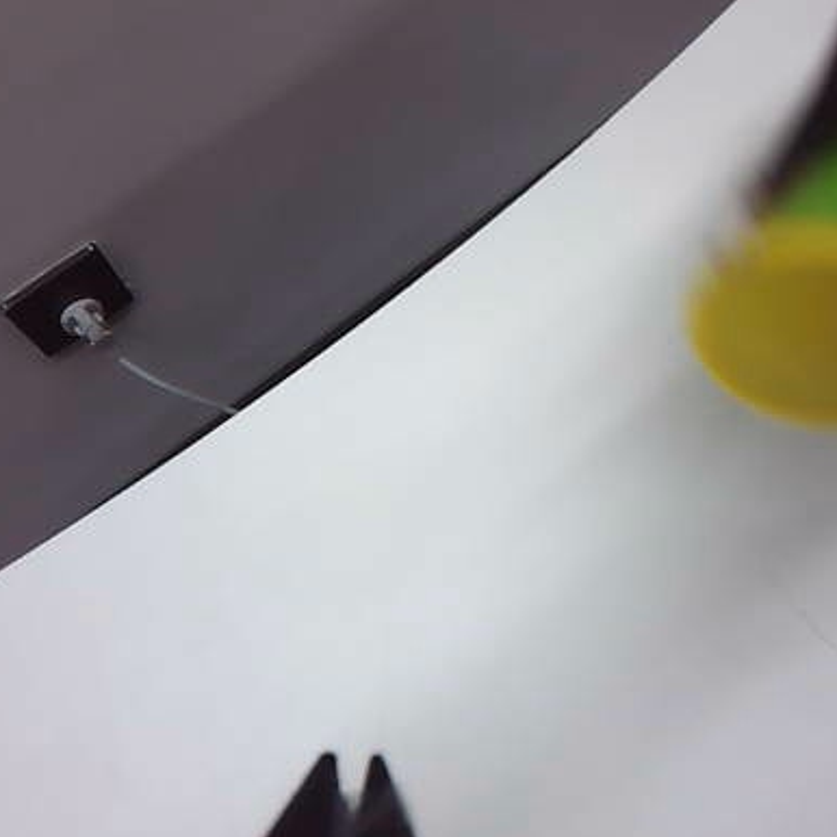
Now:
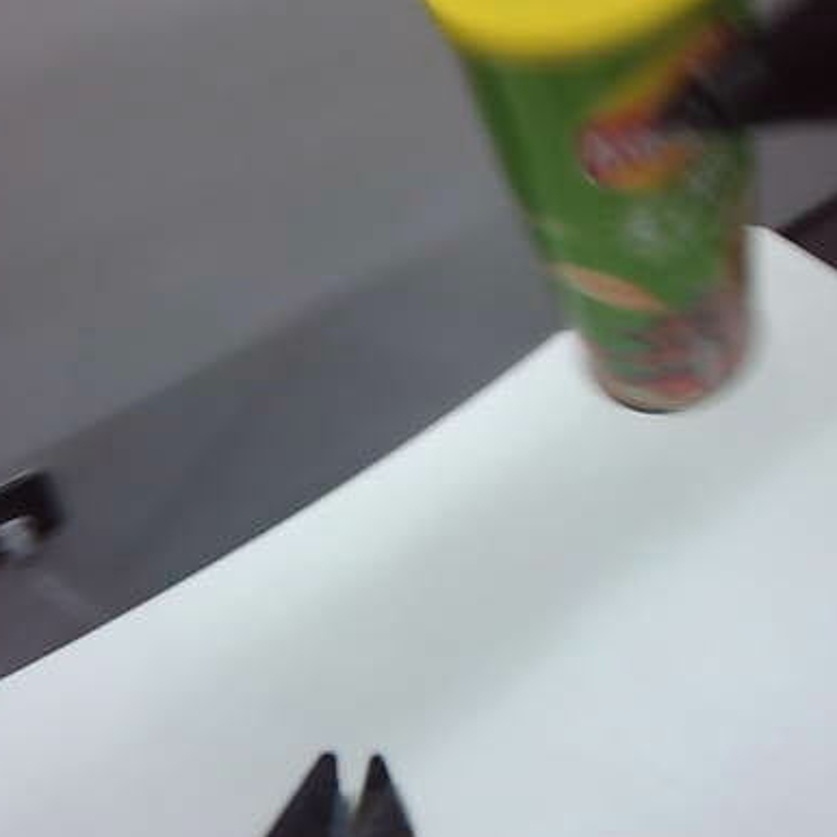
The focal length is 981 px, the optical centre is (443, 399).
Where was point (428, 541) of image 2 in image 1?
[529, 357]
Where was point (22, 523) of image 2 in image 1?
[84, 307]
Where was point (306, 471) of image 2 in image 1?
[403, 217]
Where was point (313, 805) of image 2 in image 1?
on the gripper
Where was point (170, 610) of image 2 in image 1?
[201, 467]
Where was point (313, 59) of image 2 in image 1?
out of view
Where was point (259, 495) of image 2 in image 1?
[351, 249]
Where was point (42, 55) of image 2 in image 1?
out of view
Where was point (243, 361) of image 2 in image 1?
[309, 94]
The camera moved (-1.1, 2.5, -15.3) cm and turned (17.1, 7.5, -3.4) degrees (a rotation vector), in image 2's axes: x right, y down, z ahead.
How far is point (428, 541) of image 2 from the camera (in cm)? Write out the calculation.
Match in image 1: (529, 357)
Lens distortion: small
Corrected for the turn = (529, 357) rotated by (-17.1, -7.5, 3.4) degrees = (394, 657)
Shift in y = 657 - 541 = 116 px
Pixels from centre = 657 - 399 = 258 px
Depth = (focal length * move down - pixels from centre * move ahead) / shift = (981 * 2.5 - 258 * (-15.3)) / 116 = (2452.5 - (-3947.4)) / 116 = 6399.9 / 116 = 55.2 cm
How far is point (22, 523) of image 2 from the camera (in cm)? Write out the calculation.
Match in image 1: (84, 307)
Lens distortion: small
Corrected for the turn = (84, 307) rotated by (-17.1, -7.5, 3.4) degrees = (-79, 579)
Shift in x = -79 - 22 = -101 px
Pixels from centre = -79 - 443 = -522 px
Depth = (focal length * move right - pixels from centre * move ahead) / shift = (981 * (-1.1) - (-522) * (-15.3)) / (-101) = (-1079.1 - 7986.6) / (-101) = -9065.7 / (-101) = 89.8 cm
